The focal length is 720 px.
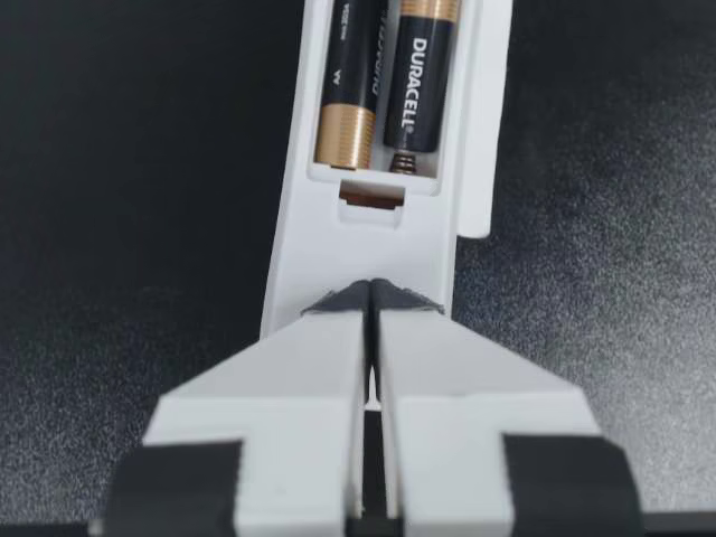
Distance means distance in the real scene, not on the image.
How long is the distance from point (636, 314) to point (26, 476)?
0.173 meters

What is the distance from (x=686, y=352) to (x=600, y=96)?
77 millimetres

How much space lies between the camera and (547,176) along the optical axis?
0.205 meters

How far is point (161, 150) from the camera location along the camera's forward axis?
20.1 cm

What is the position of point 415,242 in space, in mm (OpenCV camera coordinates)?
(9, -5, 173)

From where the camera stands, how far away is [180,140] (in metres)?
0.202

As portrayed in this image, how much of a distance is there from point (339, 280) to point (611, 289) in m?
0.082

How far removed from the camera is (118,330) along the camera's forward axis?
19.6cm

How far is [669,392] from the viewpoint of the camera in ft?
0.653

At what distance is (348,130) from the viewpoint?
18.1 centimetres

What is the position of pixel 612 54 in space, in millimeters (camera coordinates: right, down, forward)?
(68, -62, 209)

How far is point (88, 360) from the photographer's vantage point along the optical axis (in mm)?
195

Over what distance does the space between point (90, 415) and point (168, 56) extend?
0.103 metres

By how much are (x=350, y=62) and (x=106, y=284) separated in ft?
0.296

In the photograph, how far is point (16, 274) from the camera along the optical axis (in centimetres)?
19.7

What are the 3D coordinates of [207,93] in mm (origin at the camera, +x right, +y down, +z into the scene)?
(-49, -49, 203)

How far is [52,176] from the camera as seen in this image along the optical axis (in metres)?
0.200
